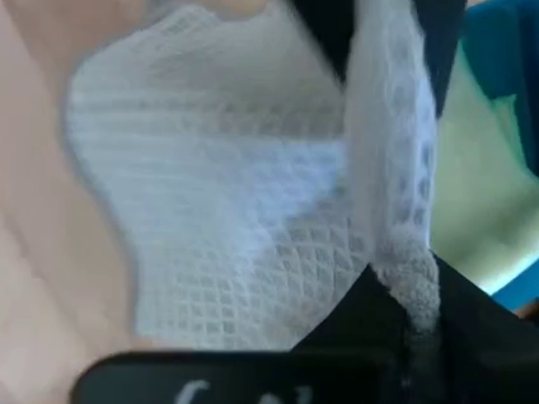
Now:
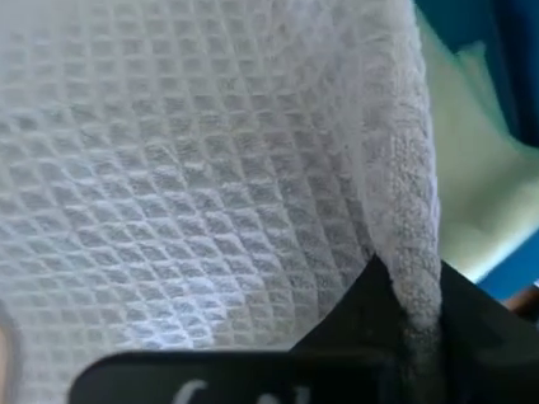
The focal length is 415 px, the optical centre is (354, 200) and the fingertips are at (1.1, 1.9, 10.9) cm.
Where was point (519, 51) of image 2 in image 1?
out of view
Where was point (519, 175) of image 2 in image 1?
[535, 203]
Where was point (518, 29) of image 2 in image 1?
out of view
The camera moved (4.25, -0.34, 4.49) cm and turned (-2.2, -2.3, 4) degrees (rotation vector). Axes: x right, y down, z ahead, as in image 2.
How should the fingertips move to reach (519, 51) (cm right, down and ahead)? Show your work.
Same point in image 1: out of view, so can't triangulate
Depth by eye ≈ 23.2 cm
Right of the camera = (x - centre x) × depth / focal length = (519 - 354) × 23.2 / 415 = 9.2 cm
Down from the camera = (y - centre y) × depth / focal length = (51 - 200) × 23.2 / 415 = -8.3 cm
Offset = (right, down, depth) - fingertips = (9.2, -8.3, 23.2) - (1.1, 1.9, 10.9) = (8.1, -10.2, 12.3) cm
Between the fingers? no
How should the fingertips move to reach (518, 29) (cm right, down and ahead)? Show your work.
Same point in image 1: out of view, so can't triangulate
Depth by eye ≈ 22.6 cm
Right of the camera = (x - centre x) × depth / focal length = (518 - 354) × 22.6 / 415 = 8.9 cm
Down from the camera = (y - centre y) × depth / focal length = (29 - 200) × 22.6 / 415 = -9.3 cm
Offset = (right, down, depth) - fingertips = (8.9, -9.3, 22.6) - (1.1, 1.9, 10.9) = (7.8, -11.2, 11.7) cm
Between the fingers? no
